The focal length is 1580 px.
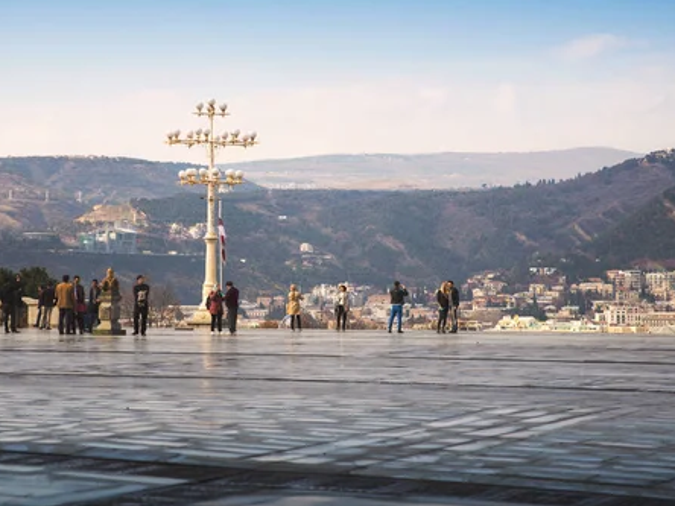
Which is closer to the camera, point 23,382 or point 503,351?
point 23,382

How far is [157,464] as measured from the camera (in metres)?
10.1

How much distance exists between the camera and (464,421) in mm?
13310

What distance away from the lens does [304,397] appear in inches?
640

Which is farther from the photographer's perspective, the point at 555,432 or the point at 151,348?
the point at 151,348

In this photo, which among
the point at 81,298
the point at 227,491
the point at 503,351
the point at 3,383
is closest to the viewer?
the point at 227,491

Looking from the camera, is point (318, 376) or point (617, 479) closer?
point (617, 479)

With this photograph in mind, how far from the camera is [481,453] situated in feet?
35.6

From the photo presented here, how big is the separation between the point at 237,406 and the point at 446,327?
30057mm

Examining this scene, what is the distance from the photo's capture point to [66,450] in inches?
426

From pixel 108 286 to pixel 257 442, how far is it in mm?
28260

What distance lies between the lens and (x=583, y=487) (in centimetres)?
917

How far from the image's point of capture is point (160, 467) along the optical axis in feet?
32.6

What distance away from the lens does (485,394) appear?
16.8 meters

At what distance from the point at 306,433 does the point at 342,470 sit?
235 cm

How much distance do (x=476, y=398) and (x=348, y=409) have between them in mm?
1932

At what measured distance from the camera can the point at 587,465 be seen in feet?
33.4

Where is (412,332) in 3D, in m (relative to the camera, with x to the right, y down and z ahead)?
(2.24, 2.36, 47.20)

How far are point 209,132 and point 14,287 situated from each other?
1140 centimetres

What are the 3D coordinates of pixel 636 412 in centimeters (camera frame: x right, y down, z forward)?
(270, 144, 1434)

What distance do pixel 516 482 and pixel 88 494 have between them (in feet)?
8.25

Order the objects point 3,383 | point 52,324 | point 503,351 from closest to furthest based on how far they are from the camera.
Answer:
point 3,383 → point 503,351 → point 52,324

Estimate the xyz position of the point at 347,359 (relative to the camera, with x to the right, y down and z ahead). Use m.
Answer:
(0.16, 1.72, 25.58)
